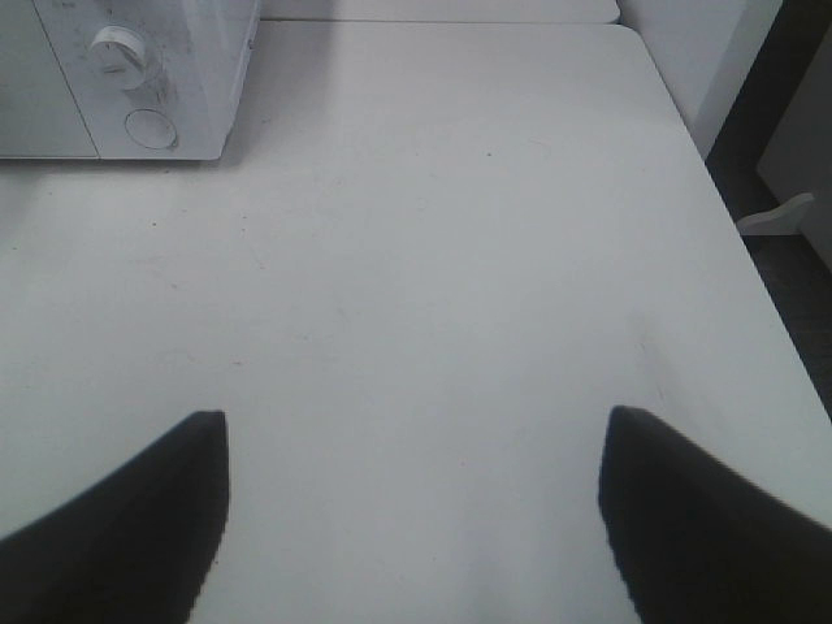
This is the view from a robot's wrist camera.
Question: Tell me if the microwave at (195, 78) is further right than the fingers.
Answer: no

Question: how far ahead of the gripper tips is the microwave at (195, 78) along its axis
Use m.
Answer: ~0.378 m

